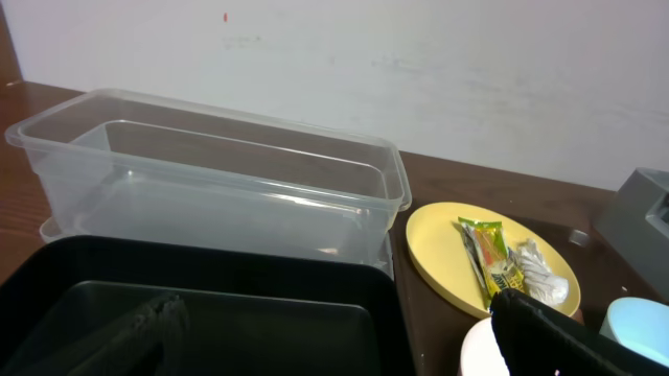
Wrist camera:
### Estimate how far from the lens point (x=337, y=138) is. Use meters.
0.383 meters

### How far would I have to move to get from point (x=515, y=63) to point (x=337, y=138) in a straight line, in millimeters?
349 millimeters

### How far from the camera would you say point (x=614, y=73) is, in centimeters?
53.3 centimeters

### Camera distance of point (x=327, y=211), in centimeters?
28.4 centimeters

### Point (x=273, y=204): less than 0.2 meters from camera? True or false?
false

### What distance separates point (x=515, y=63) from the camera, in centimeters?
53.2 centimeters

